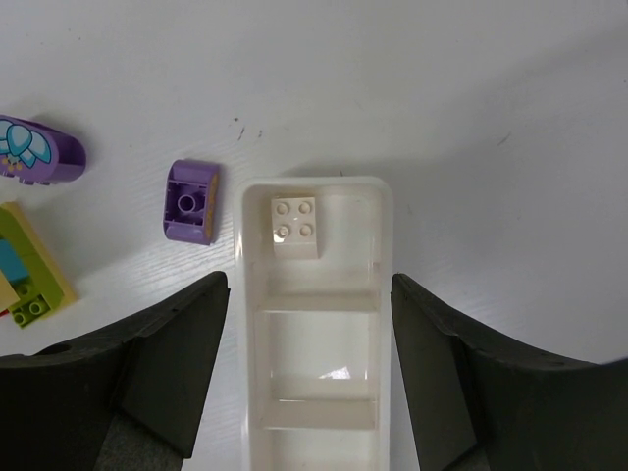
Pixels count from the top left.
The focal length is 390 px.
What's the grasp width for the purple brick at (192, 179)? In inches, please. 1.4
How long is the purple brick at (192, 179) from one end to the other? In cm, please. 6.1
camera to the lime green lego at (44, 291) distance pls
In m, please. 0.290
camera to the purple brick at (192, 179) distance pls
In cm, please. 28.1
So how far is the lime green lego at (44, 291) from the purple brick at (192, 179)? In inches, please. 5.7
